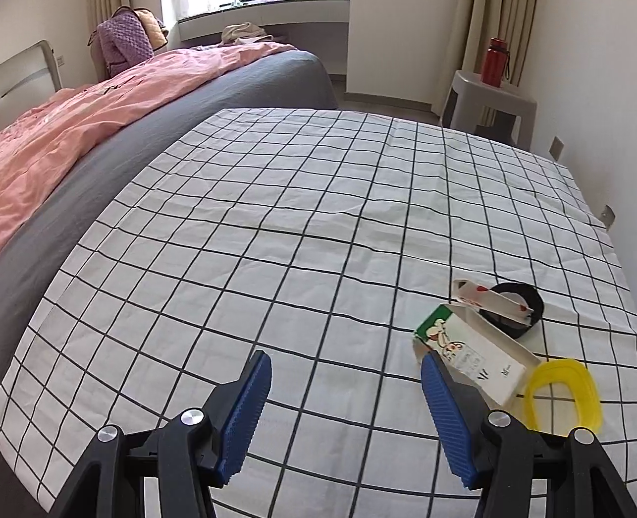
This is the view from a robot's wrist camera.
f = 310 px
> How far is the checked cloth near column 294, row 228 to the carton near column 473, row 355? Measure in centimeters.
Approx. 19.7 cm
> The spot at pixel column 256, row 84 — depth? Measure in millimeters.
Approx. 676 mm
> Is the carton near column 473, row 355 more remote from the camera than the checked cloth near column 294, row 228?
Nope
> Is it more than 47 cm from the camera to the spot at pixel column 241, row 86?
Yep
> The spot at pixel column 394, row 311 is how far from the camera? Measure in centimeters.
Approx. 22.9 cm
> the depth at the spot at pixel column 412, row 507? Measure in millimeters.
Approx. 129 mm
